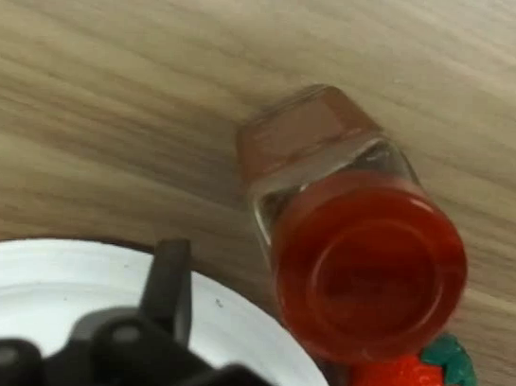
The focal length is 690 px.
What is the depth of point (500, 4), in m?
0.245
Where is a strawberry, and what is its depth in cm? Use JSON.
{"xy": [419, 385], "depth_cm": 24.4}
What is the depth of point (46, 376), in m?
0.110
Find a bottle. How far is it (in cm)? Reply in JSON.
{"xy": [361, 241], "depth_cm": 15.2}
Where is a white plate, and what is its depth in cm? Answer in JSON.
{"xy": [15, 289], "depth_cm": 24.8}
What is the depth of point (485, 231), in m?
0.271
